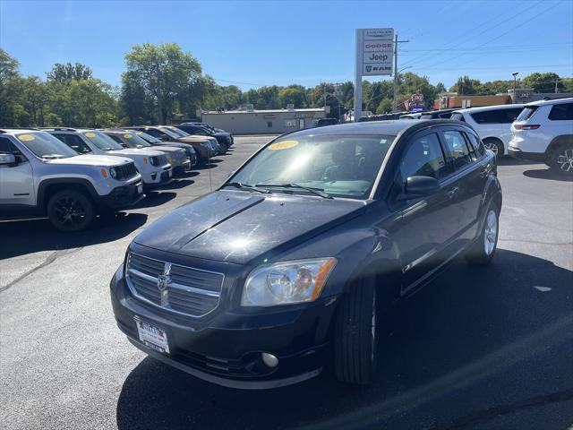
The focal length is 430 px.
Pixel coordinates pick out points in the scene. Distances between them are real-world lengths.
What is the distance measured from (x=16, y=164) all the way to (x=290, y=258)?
277 inches

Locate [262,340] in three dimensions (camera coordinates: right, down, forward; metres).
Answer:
(-0.13, 0.68, 2.34)

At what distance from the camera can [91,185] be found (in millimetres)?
7586

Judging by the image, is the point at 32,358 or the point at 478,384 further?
the point at 32,358

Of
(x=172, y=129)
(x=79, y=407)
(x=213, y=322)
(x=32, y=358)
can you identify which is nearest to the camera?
(x=213, y=322)

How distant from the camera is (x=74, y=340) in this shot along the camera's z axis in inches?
147

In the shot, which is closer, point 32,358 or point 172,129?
point 32,358

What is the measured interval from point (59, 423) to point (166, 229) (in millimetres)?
1377

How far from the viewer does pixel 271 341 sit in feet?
7.70

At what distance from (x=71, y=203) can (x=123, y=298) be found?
18.3 feet

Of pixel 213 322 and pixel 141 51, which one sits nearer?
pixel 213 322

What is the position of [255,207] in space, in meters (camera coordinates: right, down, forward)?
(-0.23, -0.06, 3.23)

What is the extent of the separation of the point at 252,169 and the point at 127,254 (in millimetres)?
1582

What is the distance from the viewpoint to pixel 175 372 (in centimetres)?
320

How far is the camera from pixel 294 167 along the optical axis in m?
3.91

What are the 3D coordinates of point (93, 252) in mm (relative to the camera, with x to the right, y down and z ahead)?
(-2875, 554, 6414)

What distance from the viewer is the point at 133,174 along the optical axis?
8781 mm

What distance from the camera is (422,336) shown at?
353 cm

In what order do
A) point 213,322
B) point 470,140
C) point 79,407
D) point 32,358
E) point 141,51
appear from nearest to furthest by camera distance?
1. point 213,322
2. point 79,407
3. point 32,358
4. point 470,140
5. point 141,51

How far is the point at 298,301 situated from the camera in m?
2.42

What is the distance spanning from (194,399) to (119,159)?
22.1ft

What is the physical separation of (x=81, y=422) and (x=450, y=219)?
3.35 metres

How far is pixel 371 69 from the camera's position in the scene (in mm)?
35688
